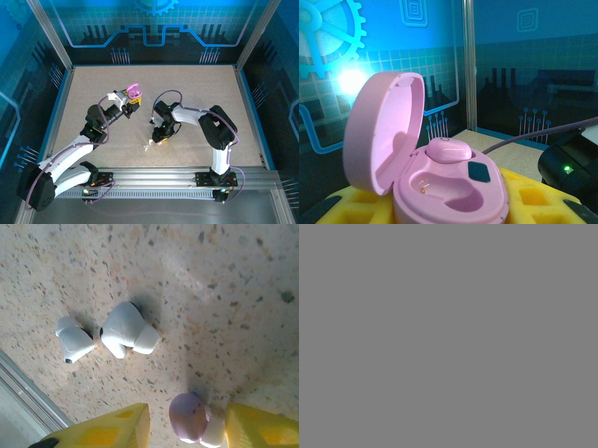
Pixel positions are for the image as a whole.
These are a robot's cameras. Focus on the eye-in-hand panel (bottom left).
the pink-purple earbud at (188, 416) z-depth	0.09 metres
